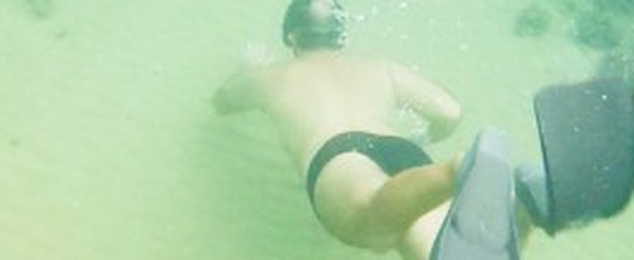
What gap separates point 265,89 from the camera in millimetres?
5604

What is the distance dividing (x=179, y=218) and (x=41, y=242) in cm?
104

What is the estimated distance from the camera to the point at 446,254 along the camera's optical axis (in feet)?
11.2

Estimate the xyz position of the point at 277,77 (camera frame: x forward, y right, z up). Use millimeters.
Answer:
(5506, -301, 401)

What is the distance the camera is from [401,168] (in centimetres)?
459

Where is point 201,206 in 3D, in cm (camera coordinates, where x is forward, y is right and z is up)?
(596, -94, -61)

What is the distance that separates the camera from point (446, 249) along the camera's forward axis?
135 inches

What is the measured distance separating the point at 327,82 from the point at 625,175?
2288mm

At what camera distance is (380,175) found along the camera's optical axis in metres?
4.41

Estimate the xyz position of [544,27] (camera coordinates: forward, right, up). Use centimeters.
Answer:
(946, 293, 133)

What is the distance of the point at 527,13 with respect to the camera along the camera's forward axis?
946cm

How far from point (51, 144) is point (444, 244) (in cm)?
392

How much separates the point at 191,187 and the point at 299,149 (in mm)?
1457

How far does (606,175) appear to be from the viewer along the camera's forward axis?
3.47 m

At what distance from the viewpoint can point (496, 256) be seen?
3404mm

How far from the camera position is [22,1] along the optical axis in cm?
728

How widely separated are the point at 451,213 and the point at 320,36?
98.7 inches
